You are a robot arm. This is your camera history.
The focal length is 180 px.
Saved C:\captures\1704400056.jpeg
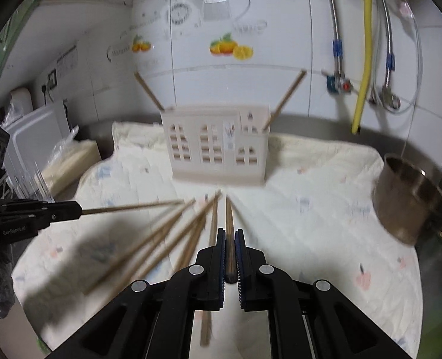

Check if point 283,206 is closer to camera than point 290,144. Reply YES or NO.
YES
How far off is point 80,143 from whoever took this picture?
489 millimetres
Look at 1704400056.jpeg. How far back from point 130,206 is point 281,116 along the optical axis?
74 millimetres
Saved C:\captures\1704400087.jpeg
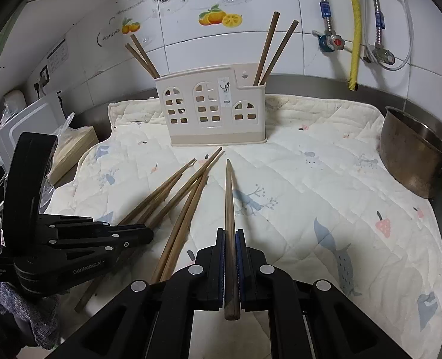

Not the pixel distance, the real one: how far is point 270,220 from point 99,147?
449 millimetres
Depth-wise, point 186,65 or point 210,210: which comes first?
point 210,210
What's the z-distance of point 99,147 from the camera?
401 millimetres
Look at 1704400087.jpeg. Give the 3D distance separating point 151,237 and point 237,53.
408 millimetres
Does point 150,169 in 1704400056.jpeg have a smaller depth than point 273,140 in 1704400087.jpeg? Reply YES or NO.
NO
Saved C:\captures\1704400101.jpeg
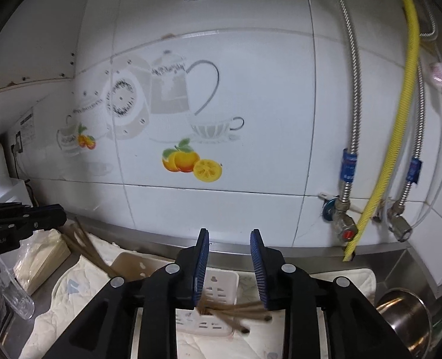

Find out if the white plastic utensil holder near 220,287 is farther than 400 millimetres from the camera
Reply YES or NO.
NO
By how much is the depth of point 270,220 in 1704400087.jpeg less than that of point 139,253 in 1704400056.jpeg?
35 millimetres
